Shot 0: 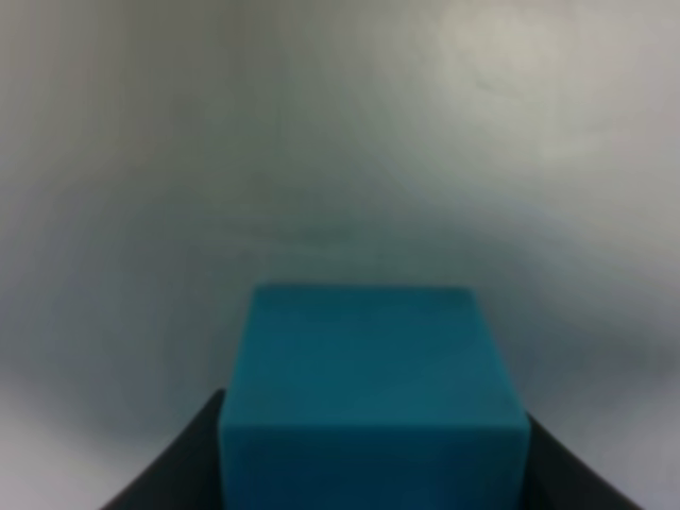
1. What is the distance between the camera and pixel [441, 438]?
3.5 inches
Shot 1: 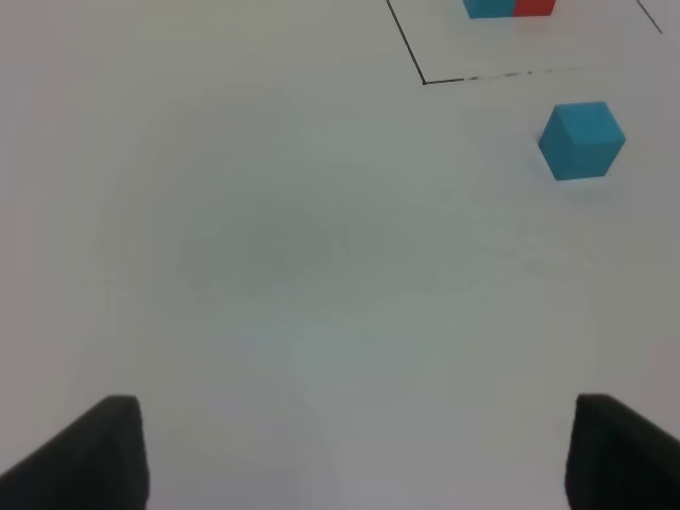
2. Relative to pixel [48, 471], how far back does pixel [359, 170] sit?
14.5 inches
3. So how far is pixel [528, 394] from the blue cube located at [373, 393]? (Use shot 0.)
1.8 inches
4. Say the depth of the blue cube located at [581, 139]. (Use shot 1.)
17.5 inches
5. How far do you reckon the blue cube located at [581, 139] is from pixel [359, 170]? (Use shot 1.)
6.0 inches
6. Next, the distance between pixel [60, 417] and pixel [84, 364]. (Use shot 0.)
0.5 inches
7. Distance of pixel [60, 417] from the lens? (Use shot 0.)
5.0 inches
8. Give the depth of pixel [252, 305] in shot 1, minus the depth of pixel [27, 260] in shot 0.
10.6 inches
